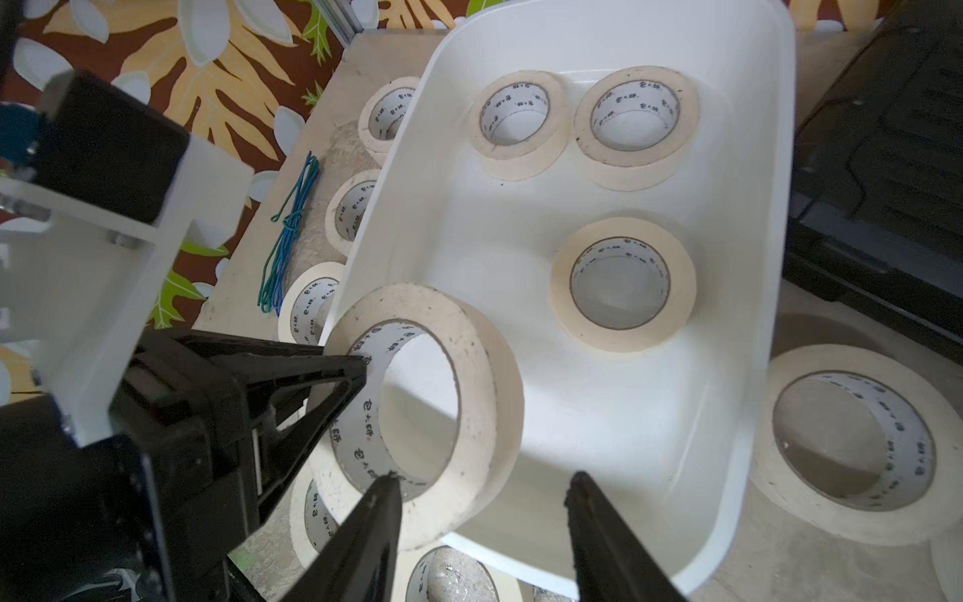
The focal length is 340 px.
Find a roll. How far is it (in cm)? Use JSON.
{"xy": [637, 114], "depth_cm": 37.2}
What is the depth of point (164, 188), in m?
0.10
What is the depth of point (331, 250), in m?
0.46
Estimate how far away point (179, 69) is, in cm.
45.5
